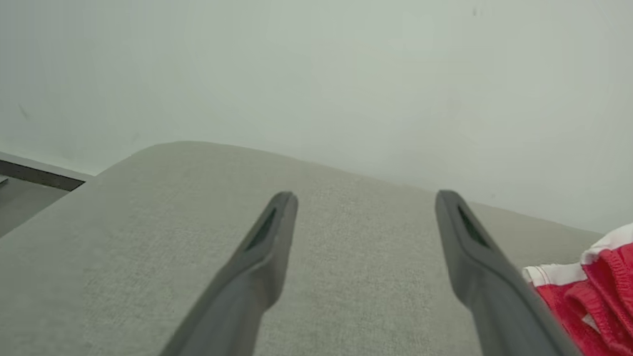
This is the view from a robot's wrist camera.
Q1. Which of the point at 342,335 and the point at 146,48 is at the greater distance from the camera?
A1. The point at 146,48

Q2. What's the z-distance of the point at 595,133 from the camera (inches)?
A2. Around 23.8 inches

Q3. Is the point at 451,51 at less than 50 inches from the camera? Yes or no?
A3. Yes

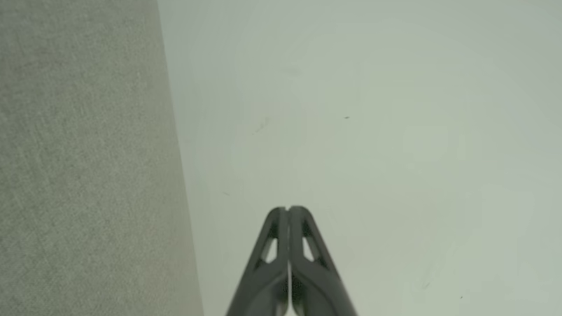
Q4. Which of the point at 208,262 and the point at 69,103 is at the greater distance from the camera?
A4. The point at 208,262

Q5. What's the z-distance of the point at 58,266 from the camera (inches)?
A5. Around 6.8 inches

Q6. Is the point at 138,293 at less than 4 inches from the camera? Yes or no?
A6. No

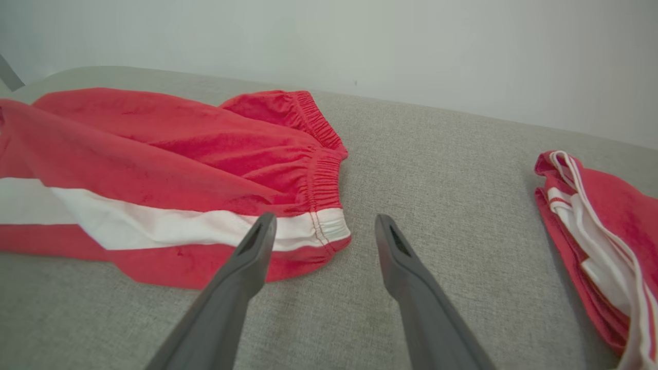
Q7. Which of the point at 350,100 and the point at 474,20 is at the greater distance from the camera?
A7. The point at 474,20

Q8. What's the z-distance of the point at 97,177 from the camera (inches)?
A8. Around 6.3 inches

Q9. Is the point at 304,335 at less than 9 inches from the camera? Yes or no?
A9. Yes

